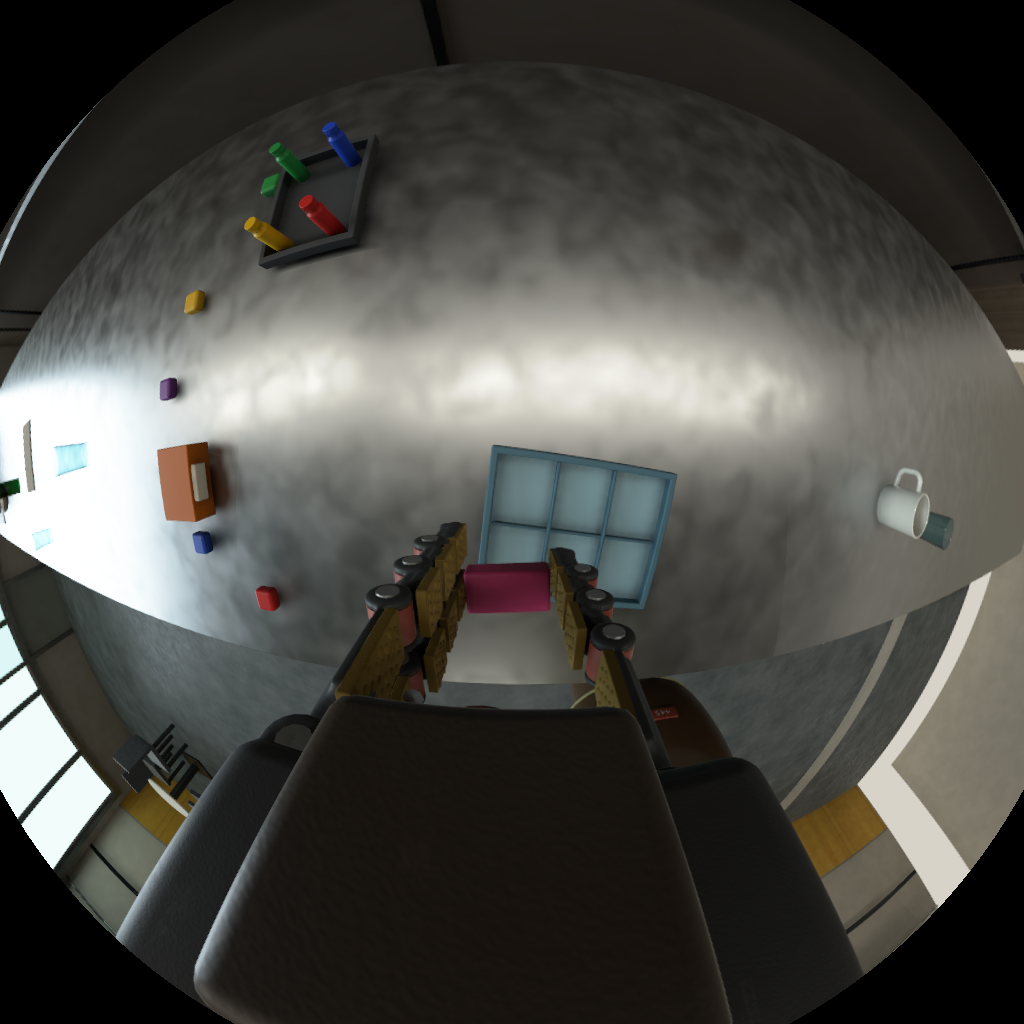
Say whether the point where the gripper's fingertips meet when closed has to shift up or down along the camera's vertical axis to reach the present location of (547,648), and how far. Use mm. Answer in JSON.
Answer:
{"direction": "down", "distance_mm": 149}

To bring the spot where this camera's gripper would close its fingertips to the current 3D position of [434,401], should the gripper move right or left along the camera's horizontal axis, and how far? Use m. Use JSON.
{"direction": "left", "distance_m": 0.083}

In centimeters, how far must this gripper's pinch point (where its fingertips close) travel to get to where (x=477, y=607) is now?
2.6

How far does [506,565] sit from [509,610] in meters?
0.024

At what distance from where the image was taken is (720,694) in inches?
71.54

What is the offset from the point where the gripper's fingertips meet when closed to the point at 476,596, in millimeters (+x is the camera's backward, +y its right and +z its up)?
(-10, -16, -11)

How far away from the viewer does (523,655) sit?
445 millimetres

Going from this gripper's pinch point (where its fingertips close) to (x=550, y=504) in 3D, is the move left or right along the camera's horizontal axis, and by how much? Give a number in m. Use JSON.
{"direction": "right", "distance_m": 0.044}

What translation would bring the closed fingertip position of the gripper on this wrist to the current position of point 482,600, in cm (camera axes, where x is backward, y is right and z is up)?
(-1.0, -1.3, -1.3)

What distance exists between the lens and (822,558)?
16.14 inches

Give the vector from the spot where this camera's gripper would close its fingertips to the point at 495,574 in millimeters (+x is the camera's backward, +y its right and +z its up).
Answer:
(-7, -6, 1)

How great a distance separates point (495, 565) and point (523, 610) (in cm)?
2.8

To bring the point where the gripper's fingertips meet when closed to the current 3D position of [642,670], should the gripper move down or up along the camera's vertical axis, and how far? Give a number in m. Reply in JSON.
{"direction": "down", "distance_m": 0.199}

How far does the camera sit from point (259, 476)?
38.7 cm

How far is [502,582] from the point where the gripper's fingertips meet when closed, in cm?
0.9

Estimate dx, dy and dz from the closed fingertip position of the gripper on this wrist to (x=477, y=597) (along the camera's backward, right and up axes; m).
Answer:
(-0.010, -0.015, -0.012)

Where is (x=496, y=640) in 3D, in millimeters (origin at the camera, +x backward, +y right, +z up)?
(-439, -20, -168)

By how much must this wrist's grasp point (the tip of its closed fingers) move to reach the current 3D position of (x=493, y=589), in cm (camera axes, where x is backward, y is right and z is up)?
(-0.9, -0.7, -0.7)

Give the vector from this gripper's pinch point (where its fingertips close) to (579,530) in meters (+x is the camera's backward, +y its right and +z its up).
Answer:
(-0.222, 0.078, 0.012)

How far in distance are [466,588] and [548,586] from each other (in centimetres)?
4.2
